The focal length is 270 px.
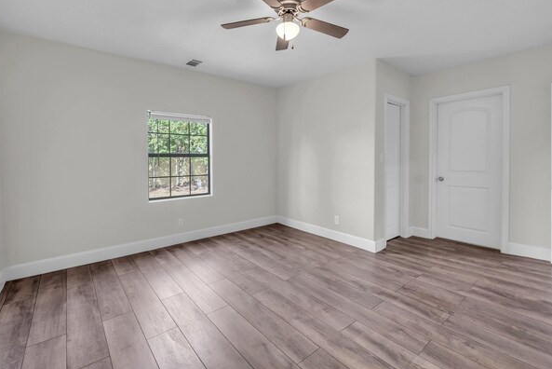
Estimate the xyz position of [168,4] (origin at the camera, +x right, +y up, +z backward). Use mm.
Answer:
(-889, 1497, -2208)

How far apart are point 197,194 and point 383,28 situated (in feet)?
10.7

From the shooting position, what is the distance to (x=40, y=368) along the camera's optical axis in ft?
5.21

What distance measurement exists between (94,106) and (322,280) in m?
3.27

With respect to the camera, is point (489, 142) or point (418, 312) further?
point (489, 142)

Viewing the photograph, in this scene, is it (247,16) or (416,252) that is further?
(416,252)

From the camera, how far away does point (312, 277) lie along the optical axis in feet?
9.23

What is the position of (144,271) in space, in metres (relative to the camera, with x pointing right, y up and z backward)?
(-1.45, -0.96, -2.96)

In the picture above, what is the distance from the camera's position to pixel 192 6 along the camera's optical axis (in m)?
2.24

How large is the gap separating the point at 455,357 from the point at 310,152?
3250mm

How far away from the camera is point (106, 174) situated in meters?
3.28

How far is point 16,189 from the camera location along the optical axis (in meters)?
2.74

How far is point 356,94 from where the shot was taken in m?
3.65

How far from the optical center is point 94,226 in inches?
126

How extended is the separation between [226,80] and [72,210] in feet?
9.15

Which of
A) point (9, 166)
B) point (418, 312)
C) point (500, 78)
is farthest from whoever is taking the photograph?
point (500, 78)

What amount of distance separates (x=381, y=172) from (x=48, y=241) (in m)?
4.04

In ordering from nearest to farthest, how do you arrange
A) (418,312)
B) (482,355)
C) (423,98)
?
1. (482,355)
2. (418,312)
3. (423,98)

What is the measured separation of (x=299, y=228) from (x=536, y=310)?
3030 mm

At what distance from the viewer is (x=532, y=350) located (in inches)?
67.3

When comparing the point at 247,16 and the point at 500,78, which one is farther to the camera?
the point at 500,78

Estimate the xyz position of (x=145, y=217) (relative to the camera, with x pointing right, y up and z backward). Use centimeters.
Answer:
(-176, -45, -361)

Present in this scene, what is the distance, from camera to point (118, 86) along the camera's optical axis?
10.9ft
